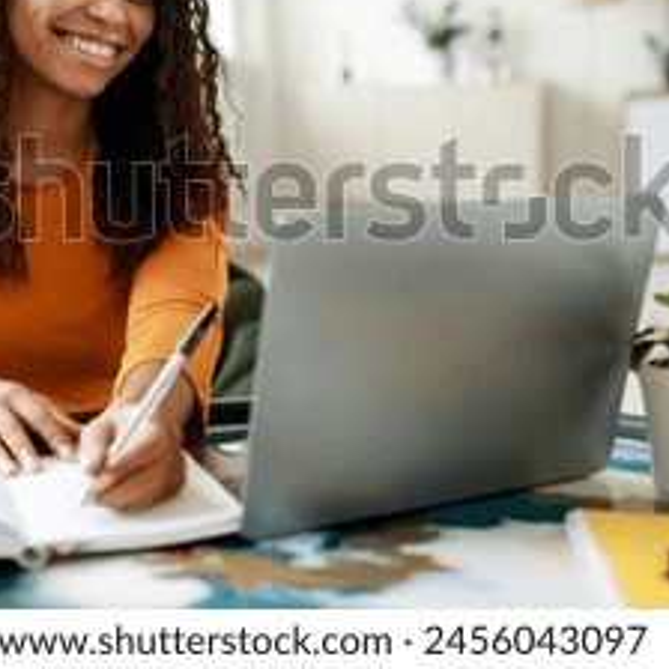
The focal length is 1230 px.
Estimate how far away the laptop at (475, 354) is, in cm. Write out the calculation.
Edge pixels: (254, 373), (628, 373)
Actual size: about 18.3 cm
Size in pixels = 628 - 254 = 374 px
Depth = focal length * actual size / size in pixels = 1230 * 18.3 / 374 = 60.2 cm
